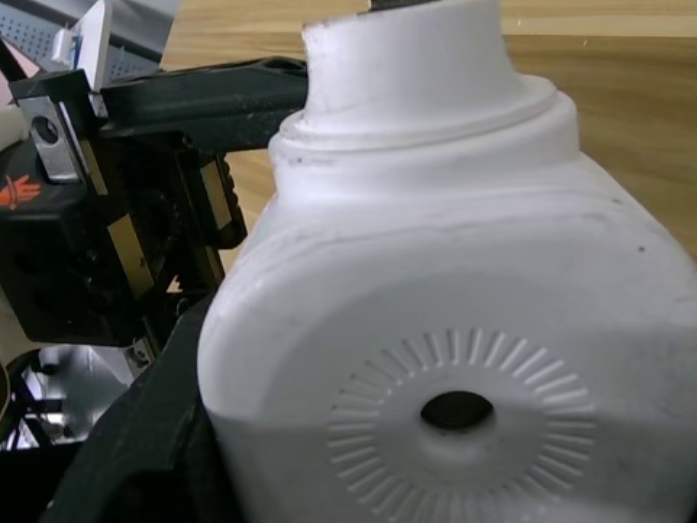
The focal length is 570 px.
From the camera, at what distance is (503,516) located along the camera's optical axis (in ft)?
0.223

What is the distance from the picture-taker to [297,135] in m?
0.067

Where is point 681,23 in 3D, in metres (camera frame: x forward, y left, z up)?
(0.258, -0.164, 0.117)

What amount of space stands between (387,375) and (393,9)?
0.040 meters

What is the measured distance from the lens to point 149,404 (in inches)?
2.71

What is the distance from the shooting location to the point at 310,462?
6.6 cm

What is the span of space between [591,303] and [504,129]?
2.0 centimetres

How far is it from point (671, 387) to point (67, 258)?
11.2 centimetres

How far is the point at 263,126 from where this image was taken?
106 millimetres

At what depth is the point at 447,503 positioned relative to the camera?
0.225 ft

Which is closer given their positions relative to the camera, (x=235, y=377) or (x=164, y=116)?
(x=235, y=377)

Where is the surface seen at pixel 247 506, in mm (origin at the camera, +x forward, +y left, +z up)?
(72, 12, -30)

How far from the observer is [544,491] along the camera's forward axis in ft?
0.217

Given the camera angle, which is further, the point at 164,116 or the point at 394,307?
the point at 164,116

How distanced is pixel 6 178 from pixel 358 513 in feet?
0.354

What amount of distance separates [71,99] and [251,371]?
0.255 feet

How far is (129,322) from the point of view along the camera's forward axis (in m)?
0.128

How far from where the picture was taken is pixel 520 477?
0.066 m

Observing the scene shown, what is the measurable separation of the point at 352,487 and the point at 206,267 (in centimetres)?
9.8

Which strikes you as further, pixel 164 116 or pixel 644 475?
pixel 164 116

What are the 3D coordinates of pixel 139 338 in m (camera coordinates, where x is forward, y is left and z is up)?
(0.131, 0.047, -0.017)
